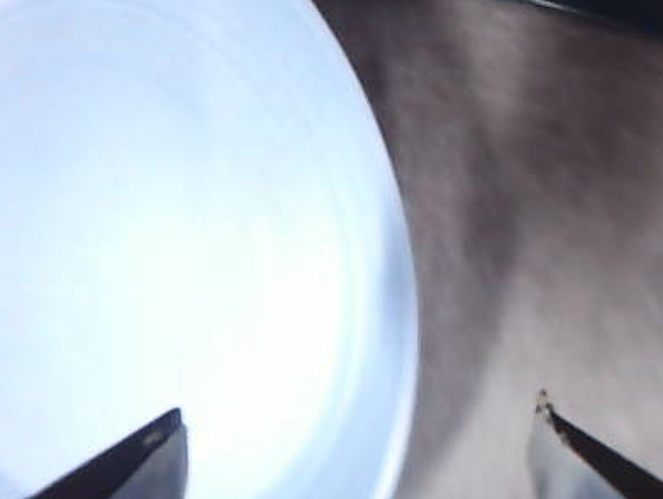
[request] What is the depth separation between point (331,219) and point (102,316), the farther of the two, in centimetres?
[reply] 3.2 centimetres
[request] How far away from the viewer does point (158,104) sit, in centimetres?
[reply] 19.3 centimetres
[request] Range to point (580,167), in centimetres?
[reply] 15.4 centimetres
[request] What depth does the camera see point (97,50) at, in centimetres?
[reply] 19.8 centimetres
